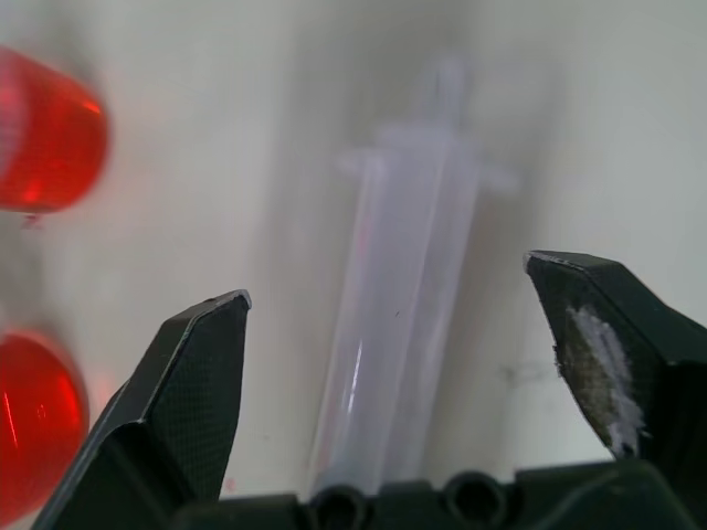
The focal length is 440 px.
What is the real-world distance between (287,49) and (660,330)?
0.452 feet

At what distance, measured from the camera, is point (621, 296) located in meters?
0.069

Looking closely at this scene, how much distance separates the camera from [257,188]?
0.152 metres

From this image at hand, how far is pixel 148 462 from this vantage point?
0.200 feet

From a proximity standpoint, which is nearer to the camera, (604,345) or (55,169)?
(604,345)

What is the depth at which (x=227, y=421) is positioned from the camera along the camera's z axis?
8.1cm

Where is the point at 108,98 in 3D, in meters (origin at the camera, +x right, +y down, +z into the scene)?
(-0.095, -0.066, 0.171)

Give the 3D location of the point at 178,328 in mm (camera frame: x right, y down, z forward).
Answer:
(-30, 11, 77)

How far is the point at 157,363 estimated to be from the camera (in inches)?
2.73

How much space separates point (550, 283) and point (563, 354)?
0.58 inches

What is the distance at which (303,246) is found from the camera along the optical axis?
0.470 ft

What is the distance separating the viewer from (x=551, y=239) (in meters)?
0.119

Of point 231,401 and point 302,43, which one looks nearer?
point 231,401

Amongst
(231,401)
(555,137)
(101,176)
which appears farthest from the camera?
(101,176)

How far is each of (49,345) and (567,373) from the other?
0.189 meters

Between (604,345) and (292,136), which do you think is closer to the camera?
(604,345)

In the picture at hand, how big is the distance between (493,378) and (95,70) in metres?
0.186

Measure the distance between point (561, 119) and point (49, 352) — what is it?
0.671 ft

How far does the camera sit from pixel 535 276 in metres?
0.098

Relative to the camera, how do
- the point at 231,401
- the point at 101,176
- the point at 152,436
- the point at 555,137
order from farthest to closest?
the point at 101,176 → the point at 555,137 → the point at 231,401 → the point at 152,436

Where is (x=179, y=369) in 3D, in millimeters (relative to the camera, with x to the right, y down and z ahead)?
(-27, 17, 69)

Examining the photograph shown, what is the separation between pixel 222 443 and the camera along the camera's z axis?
3.07 inches

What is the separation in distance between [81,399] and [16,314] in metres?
0.047
